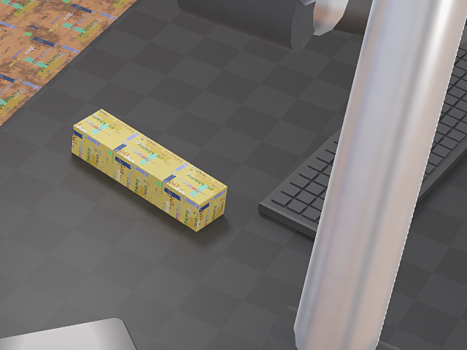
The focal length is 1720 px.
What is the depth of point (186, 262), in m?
1.76
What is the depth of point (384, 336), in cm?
171.0
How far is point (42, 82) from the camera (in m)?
3.58
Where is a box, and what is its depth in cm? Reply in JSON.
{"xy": [149, 170], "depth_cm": 181.3}
